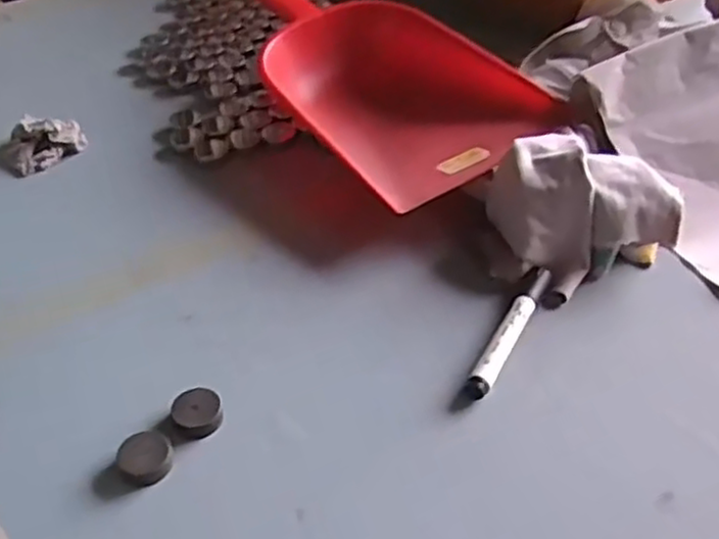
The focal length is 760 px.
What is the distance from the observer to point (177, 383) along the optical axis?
0.538 metres

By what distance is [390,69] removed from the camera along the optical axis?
78.9 centimetres

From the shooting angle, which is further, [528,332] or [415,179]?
[415,179]

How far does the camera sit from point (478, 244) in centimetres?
63.8

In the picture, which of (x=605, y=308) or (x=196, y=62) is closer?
(x=605, y=308)

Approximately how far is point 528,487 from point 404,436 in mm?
83

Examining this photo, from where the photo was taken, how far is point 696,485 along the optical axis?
0.468 metres

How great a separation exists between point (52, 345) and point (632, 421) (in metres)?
0.413

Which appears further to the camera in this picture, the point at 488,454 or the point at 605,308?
the point at 605,308

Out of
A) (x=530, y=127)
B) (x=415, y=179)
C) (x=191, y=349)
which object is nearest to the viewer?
(x=191, y=349)

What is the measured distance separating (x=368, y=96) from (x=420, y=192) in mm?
198

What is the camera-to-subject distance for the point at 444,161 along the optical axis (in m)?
0.688

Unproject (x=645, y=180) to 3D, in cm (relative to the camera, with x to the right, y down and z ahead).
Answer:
(23.1, -7.2, 62.3)

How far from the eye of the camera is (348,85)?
79.3cm

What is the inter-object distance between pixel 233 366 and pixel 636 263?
0.348m

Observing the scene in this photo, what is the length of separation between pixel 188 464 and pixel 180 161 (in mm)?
361

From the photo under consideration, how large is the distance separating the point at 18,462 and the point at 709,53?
0.689 meters

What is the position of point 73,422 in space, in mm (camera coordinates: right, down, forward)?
(-194, 104, 508)

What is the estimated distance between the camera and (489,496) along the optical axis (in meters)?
0.467

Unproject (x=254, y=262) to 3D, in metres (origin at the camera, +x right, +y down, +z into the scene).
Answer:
(-0.089, -0.006, 0.641)

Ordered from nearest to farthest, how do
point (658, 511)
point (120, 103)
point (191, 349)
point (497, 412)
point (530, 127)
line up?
point (658, 511) < point (497, 412) < point (191, 349) < point (530, 127) < point (120, 103)

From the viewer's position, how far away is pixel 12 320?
1.879 ft

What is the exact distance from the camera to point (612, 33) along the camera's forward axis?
2.832ft
